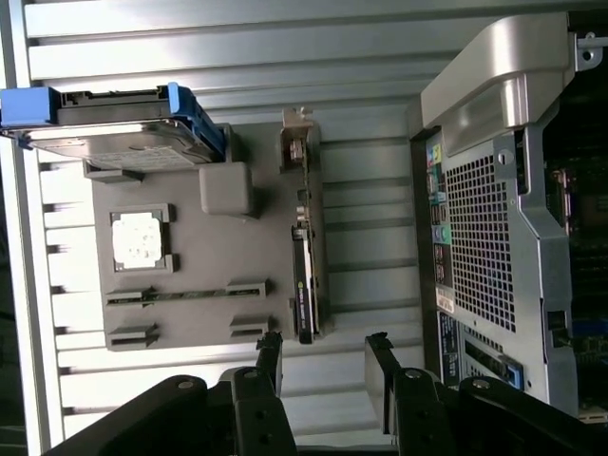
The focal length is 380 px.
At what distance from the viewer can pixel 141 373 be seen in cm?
36.6

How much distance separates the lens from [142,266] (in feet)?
1.119

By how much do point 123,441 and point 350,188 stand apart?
310 millimetres

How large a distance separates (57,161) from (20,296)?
137mm

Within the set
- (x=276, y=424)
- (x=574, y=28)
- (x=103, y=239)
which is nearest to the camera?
(x=276, y=424)

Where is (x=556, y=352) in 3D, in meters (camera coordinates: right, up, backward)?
(0.136, -0.064, -0.198)

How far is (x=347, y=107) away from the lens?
1.186ft

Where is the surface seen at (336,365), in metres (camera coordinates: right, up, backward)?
(0.033, -0.130, -0.366)

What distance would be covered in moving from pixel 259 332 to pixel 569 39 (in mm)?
300

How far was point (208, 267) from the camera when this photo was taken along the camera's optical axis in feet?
1.168

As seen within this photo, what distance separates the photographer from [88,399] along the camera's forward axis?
0.367 m

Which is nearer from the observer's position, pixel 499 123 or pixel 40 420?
pixel 499 123

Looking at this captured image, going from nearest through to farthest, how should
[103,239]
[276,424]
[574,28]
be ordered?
[276,424]
[574,28]
[103,239]

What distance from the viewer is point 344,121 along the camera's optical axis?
14.24 inches

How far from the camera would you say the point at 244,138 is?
1.163 feet

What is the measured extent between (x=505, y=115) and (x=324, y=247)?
0.195 metres

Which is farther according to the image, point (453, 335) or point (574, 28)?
point (453, 335)

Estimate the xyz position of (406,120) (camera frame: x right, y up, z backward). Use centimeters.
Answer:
(10.0, 10.9, -36.2)

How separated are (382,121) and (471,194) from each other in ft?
0.427

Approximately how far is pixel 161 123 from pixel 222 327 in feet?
0.690

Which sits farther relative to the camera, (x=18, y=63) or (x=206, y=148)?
(x=18, y=63)

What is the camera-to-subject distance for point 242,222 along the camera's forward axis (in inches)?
14.03

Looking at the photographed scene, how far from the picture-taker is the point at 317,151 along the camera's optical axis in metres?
0.356
